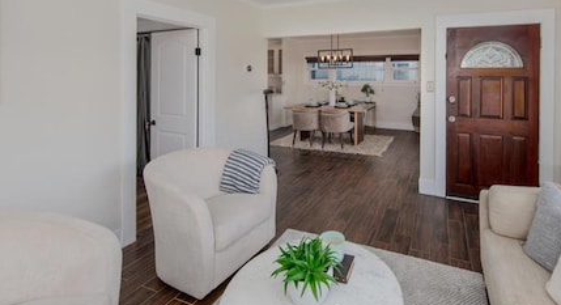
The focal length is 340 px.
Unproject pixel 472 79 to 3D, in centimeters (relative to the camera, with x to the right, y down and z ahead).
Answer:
(219, -83, 353)

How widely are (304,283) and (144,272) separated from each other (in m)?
1.75

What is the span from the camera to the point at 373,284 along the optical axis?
1.49m

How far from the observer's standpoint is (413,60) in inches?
342

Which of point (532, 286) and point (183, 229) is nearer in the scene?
point (532, 286)

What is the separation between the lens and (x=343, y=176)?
491 centimetres

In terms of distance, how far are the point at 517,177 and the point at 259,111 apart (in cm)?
348

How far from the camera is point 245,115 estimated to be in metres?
4.77

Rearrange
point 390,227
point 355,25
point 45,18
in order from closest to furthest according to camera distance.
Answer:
point 45,18 < point 390,227 < point 355,25

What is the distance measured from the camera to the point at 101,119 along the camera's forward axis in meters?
3.00

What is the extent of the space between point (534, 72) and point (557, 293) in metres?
2.89

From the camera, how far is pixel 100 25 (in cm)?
291

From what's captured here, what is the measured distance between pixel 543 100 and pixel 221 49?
3.68 m

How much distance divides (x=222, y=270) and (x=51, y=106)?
1.70 meters

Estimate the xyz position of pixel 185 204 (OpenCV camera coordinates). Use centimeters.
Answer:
(-55, 31, 218)

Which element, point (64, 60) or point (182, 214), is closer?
point (182, 214)

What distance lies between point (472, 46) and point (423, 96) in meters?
0.77

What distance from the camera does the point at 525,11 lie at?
126 inches

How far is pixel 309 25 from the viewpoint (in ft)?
15.0

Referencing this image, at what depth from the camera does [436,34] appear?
3668mm

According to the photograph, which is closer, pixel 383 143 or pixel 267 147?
pixel 267 147

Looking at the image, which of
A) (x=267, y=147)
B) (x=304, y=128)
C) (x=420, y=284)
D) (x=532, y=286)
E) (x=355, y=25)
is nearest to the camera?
(x=532, y=286)

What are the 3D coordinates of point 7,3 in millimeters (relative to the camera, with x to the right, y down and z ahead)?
(-1701, -955, 2433)
